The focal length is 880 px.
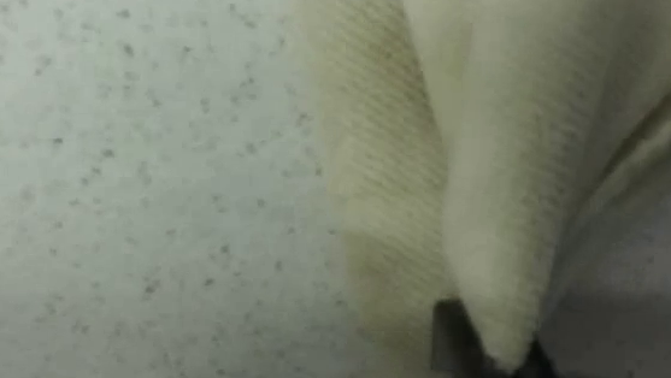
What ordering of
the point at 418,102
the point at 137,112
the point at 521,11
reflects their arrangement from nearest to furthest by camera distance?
the point at 521,11 < the point at 418,102 < the point at 137,112

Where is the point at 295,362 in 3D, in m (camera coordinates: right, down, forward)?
(-0.010, 0.044, 0.220)

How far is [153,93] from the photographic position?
19.4 cm

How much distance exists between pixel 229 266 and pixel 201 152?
1.17 inches

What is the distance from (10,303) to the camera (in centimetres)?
22.4

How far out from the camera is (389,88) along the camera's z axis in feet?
0.58

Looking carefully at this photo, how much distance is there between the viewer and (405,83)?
6.90 inches

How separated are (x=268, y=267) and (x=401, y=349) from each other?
0.04 metres

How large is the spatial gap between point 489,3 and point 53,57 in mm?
98

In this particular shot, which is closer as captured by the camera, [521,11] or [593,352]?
[521,11]

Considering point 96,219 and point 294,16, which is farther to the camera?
point 96,219

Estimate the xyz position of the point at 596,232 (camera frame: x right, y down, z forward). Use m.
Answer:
(0.053, 0.009, 0.182)

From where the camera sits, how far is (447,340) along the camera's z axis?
0.502 ft

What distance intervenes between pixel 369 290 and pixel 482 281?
5.2 centimetres

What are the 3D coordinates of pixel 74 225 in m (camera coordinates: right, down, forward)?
(-0.063, 0.009, 0.212)

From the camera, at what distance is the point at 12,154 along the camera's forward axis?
20.5 cm

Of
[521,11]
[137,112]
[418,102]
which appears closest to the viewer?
[521,11]

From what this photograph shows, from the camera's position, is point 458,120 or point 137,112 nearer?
point 458,120

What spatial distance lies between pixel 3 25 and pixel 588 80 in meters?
0.12

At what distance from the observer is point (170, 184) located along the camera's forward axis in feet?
0.67

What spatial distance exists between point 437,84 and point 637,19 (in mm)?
36

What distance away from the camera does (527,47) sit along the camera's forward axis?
0.15 m

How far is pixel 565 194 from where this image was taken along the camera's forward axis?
151 millimetres
